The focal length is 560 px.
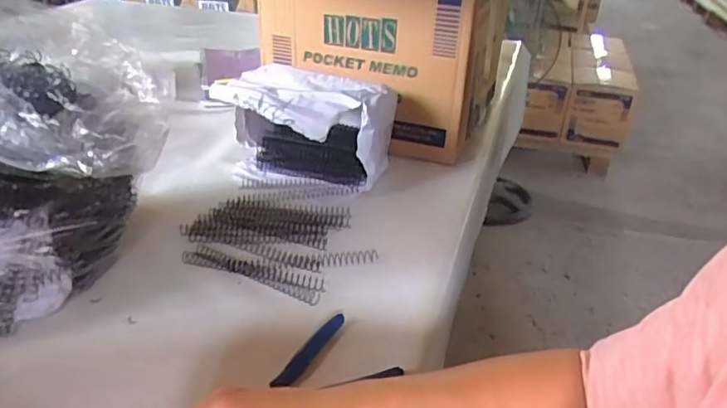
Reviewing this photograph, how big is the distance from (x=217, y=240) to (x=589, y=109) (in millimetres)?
2032

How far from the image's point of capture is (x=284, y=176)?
2.327 feet

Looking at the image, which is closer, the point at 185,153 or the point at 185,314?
the point at 185,314

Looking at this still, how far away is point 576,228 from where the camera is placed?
6.661 feet

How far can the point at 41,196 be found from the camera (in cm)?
45.1

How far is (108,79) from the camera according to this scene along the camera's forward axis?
50.0 cm

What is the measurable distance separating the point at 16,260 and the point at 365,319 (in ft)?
0.982

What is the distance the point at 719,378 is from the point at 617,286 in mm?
1732

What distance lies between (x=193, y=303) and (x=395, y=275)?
0.639 feet

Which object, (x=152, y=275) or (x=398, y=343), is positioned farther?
(x=152, y=275)

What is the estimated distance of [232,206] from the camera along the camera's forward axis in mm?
649

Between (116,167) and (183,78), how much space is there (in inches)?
26.59

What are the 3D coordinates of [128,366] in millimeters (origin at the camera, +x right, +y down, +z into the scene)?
(-191, 133, 453)

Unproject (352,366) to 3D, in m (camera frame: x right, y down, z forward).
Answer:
(-0.009, 0.133, 0.457)

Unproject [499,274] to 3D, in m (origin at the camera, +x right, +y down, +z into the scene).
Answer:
(0.438, 0.226, 1.796)

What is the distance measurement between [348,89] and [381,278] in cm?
23.7

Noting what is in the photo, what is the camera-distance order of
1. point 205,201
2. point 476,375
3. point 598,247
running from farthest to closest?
point 598,247, point 205,201, point 476,375

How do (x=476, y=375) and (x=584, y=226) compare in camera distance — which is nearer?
(x=476, y=375)

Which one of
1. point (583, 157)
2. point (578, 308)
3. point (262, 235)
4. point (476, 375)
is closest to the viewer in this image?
point (476, 375)

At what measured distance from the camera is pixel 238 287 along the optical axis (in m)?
0.537

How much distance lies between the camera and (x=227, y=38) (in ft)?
4.295

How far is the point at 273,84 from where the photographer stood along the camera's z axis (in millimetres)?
663

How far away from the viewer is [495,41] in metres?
0.822
